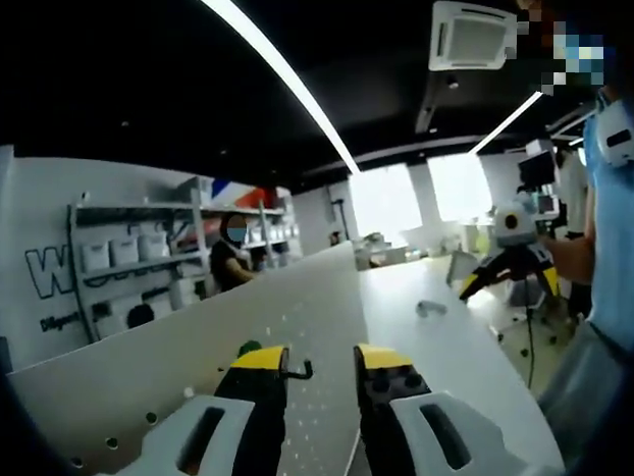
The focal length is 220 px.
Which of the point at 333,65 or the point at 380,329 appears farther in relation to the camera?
the point at 333,65

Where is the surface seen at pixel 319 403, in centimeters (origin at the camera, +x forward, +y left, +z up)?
(19.1, -0.3, -18.3)

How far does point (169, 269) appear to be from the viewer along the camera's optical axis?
2.239 meters

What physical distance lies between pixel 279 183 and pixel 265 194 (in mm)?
462

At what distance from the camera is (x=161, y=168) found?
2370mm

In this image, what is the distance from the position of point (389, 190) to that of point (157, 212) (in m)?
5.002

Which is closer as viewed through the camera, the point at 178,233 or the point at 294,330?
the point at 294,330

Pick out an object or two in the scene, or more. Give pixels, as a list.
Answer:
- hook assembly (308, 374)
- pegboard (141, 382)

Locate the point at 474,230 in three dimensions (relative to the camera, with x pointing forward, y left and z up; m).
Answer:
(4.002, -3.587, 0.194)

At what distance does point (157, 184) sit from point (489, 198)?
7013 mm

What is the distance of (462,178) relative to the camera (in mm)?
4572

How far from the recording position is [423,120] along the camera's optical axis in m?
3.463

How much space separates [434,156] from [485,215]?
205.0 centimetres

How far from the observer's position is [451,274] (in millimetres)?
1046

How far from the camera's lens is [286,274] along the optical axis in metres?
0.196

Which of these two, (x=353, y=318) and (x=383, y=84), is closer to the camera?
(x=353, y=318)

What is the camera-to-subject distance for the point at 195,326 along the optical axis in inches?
3.53

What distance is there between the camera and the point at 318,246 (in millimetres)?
5465
